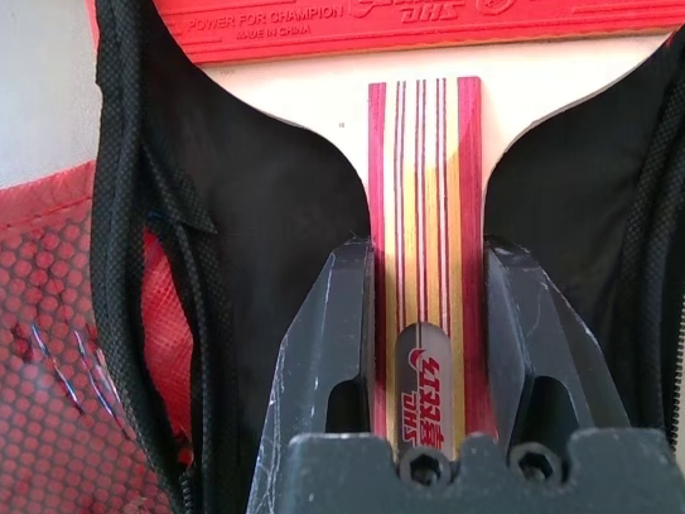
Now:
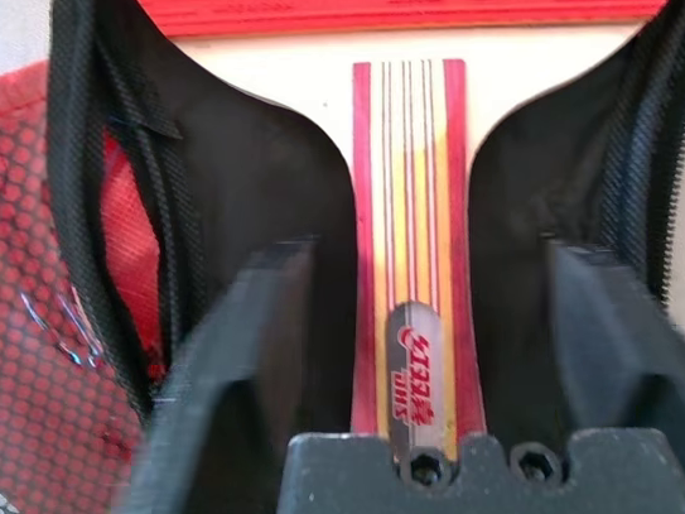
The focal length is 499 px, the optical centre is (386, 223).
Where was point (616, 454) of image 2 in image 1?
on the gripper
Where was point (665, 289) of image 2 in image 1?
[675, 384]
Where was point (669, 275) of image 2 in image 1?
[679, 370]
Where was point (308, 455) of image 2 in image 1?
on the gripper
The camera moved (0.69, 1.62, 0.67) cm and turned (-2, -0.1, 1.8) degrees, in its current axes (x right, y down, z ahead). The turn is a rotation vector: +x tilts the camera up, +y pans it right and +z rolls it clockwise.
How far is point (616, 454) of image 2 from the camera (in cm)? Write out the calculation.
Match in image 1: it moves with the camera, so can't triangulate
Depth by eye ~ 6.7 cm
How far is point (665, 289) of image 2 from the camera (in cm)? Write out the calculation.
Match in image 1: (675, 384)
Lens distortion: small
With the camera's turn undone = (675, 384) rotated by (2, 0.1, -1.8) degrees = (678, 356)
Shift in y = 356 - 289 = 67 px
Pixels from centre = 356 - 223 = 133 px
Depth = (focal length * move down - pixels from centre * move ahead) / shift = (499 * 1.62 - 133 * 0.67) / 67 = (808.38 - 89.11) / 67 = 719.27 / 67 = 10.7 cm
